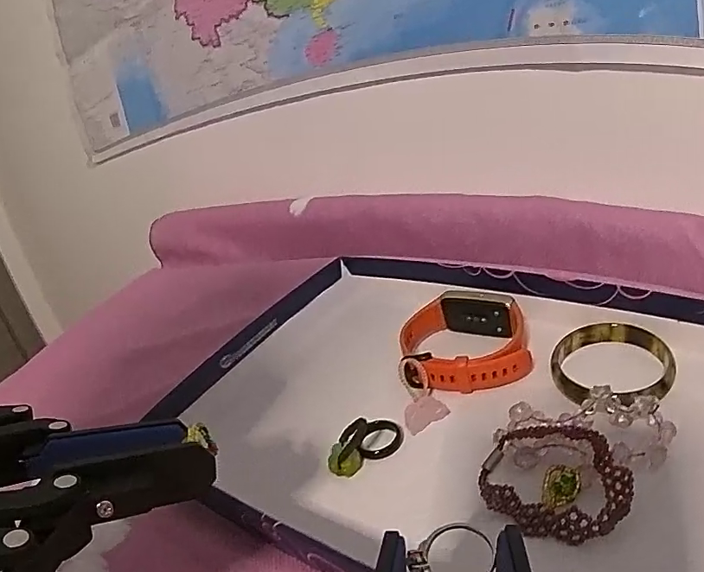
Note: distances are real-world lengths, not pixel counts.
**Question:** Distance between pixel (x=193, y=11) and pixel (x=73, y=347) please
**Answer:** Straight line: 34.5 centimeters.

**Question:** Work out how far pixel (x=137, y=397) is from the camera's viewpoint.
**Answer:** Pixel (x=137, y=397) sits about 34.5 centimeters away.

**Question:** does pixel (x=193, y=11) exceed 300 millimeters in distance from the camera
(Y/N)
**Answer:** Y

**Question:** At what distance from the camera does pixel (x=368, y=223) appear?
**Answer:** About 43.4 centimeters.

